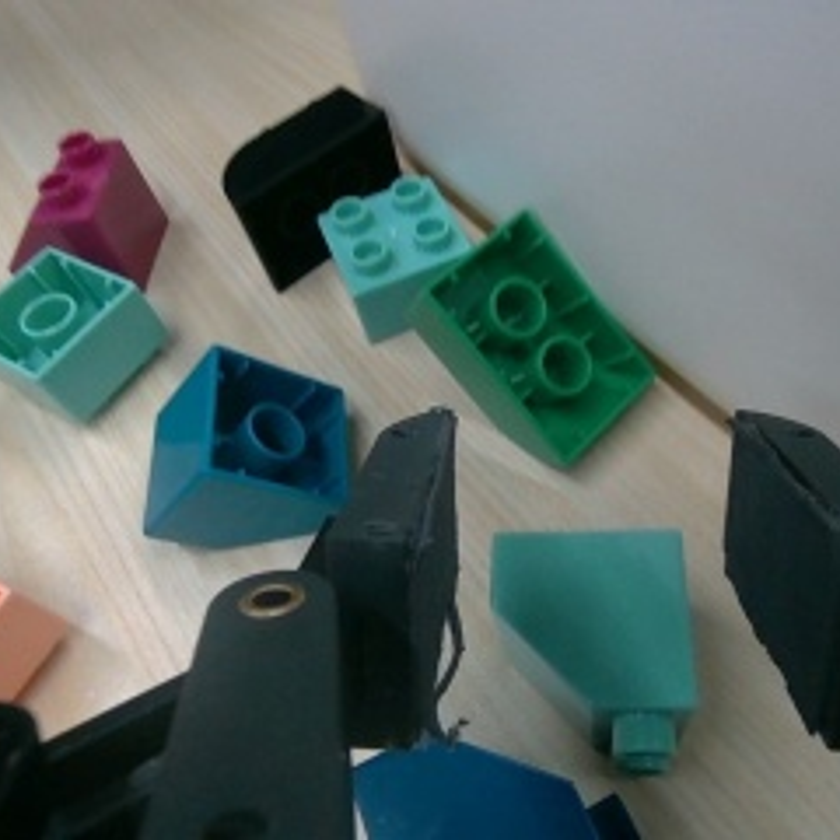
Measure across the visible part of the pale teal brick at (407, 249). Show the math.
Physical span: about 3.0 cm
Opposite edges: (342, 279), (456, 227)
Span in the image = sqrt((456 - 342)^2 + (279 - 227)^2) = 125 px
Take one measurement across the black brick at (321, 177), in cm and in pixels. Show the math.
Physical span: about 4.7 cm
Opposite edges: (245, 229), (390, 132)
Span in the image = sqrt((390 - 245)^2 + (229 - 132)^2) = 174 px
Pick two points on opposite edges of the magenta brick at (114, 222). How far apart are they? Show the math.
Physical span: about 3.6 cm
Opposite edges: (41, 197), (163, 240)
Span in the image = sqrt((163 - 41)^2 + (240 - 197)^2) = 129 px
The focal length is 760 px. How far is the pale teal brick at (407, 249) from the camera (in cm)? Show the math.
Distance from the camera = focal length * physical span / span in the image = 760 * 3.0 / 125 = 18.2 cm
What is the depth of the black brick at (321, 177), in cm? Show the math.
Distance from the camera = focal length * physical span / span in the image = 760 * 4.7 / 174 = 20.5 cm
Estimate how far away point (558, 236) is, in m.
0.170
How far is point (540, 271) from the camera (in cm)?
17.0
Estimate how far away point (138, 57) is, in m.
0.280
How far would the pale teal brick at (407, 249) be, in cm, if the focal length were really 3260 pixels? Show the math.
Distance from the camera = focal length * physical span / span in the image = 3260 * 3.0 / 125 = 78.2 cm
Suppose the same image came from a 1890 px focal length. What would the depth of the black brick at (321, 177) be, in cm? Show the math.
Distance from the camera = focal length * physical span / span in the image = 1890 * 4.7 / 174 = 51.1 cm
